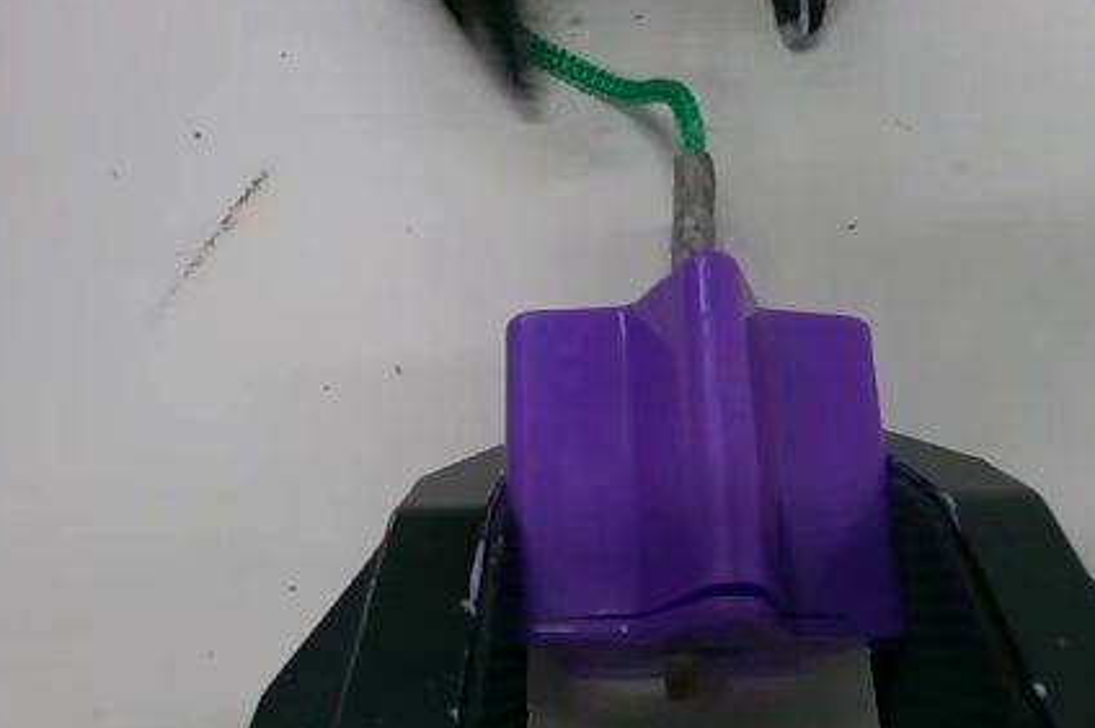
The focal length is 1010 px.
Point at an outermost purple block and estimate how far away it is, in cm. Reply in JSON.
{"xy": [695, 427], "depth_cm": 7.5}
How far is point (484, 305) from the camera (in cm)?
11.1
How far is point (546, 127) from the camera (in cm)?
12.0
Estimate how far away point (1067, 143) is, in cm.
12.0
